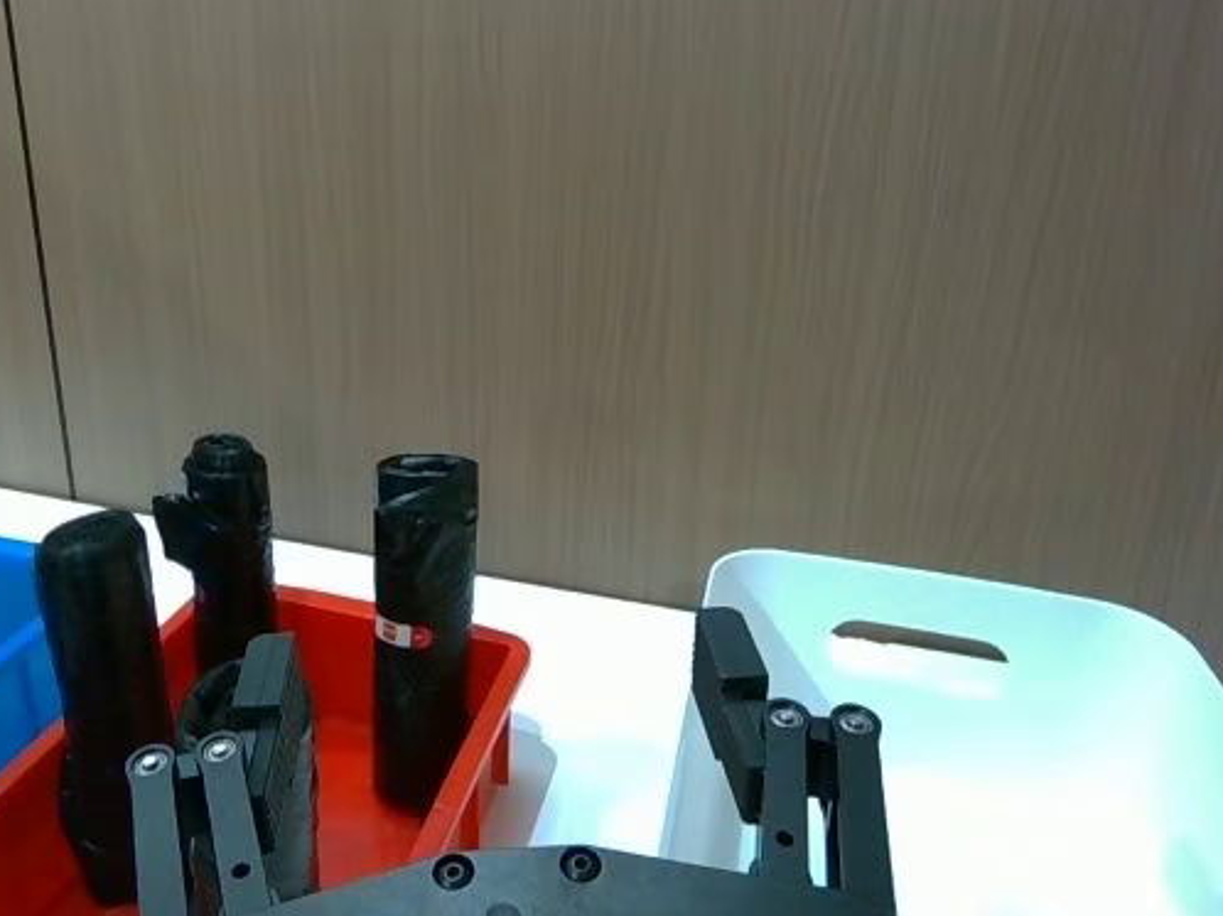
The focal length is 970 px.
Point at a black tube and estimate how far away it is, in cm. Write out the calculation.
Position in the image: (94, 578)
Edges: (61, 713), (166, 702)
Span in pixels = sqrt((166 - 61)^2 + (713 - 702)^2) = 106 px
True span ≈ 3.9 cm
Distance = focal length * true span / span in pixels = 970 * 3.9 / 106 = 35.7 cm
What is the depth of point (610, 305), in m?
0.574
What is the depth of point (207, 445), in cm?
45.6
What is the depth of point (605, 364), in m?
0.586
